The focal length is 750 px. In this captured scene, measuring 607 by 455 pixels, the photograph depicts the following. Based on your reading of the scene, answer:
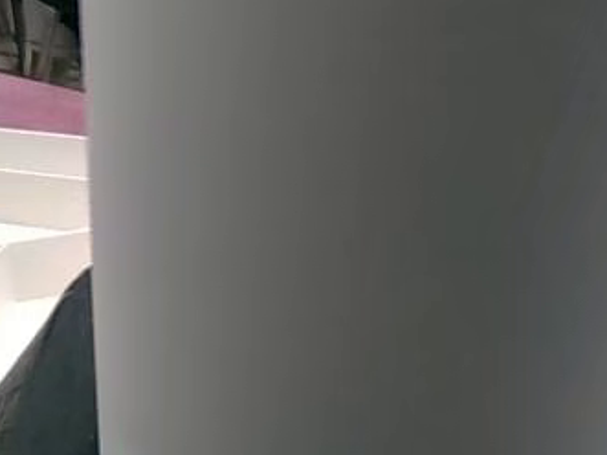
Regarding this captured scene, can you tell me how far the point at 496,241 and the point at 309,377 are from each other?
18 mm

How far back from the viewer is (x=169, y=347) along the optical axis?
62mm

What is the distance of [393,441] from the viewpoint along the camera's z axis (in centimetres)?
6.4

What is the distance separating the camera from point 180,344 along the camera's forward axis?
0.06 m

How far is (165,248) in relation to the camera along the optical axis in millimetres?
62

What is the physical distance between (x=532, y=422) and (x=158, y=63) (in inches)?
1.65

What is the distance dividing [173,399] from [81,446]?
0.037 ft

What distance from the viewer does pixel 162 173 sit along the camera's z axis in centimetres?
6.1

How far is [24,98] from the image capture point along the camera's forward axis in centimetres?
61.8

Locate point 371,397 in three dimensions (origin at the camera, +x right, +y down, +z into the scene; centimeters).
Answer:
(0.5, 1.4, 6.2)

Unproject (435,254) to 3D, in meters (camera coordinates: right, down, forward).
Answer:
(0.010, 0.002, 0.060)

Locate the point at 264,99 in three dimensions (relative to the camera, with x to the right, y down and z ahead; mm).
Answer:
(-3, -10, 57)

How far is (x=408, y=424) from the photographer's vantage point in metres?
0.06

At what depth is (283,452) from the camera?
64mm

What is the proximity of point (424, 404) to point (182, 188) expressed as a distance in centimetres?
2.6

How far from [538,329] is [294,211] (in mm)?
21

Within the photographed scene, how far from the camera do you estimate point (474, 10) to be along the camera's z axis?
0.06 meters
